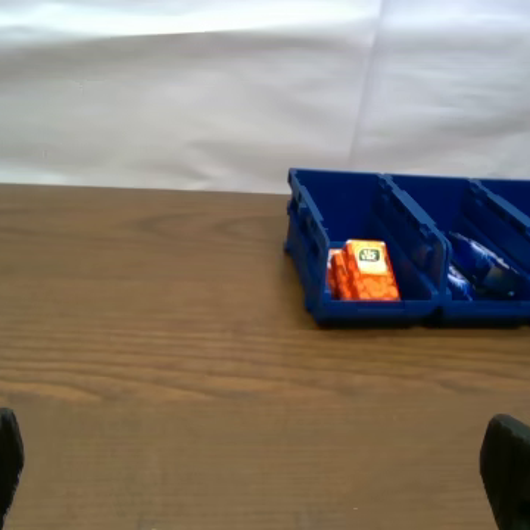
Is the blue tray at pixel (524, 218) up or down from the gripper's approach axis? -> Down.
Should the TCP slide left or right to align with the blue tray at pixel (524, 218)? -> Right.
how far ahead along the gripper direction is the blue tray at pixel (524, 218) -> Roughly 34.0 cm.
